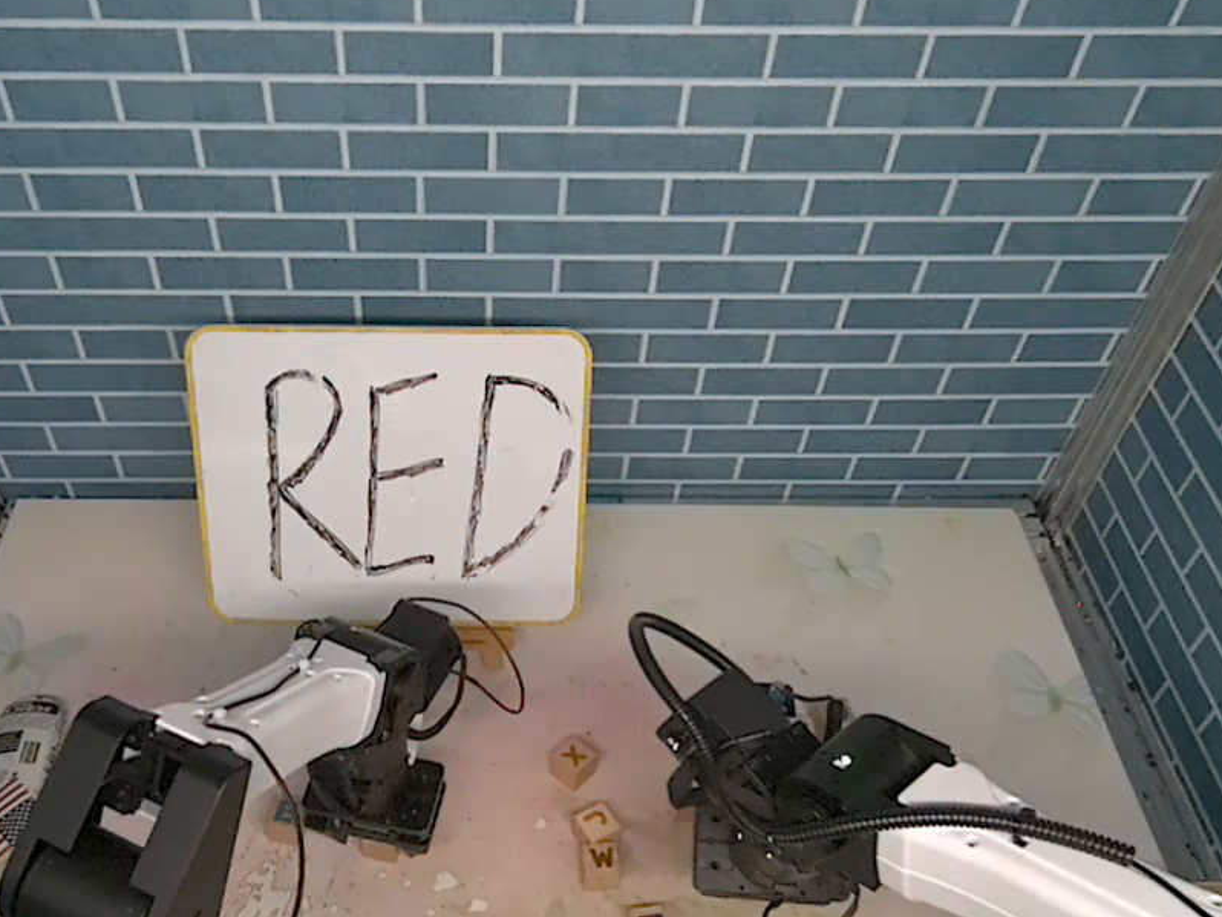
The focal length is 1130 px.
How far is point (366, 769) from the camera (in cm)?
82.1
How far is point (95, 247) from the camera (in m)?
1.028
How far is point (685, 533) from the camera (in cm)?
124.1
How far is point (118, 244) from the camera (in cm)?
102.9
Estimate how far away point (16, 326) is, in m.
1.093
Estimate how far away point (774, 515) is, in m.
1.291
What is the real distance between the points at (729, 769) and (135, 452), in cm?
80.4
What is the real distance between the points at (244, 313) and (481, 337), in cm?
26.6
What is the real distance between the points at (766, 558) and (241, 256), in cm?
61.2
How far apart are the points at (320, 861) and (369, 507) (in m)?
0.315
